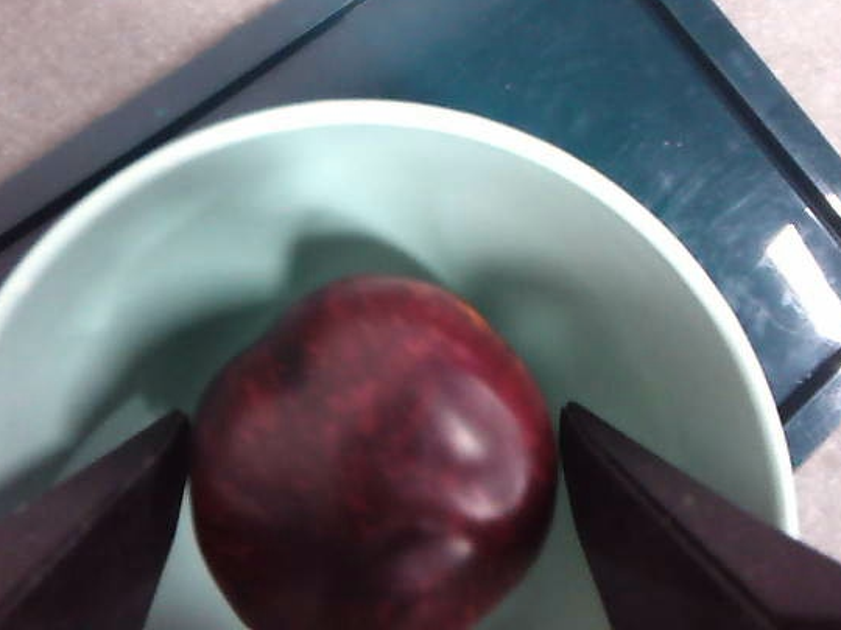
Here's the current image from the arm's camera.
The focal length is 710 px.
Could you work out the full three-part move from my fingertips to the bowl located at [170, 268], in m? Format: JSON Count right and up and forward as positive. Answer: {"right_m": -0.038, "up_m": 0.025, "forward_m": 0.012}
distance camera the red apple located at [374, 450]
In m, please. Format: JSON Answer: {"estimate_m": 0.094}
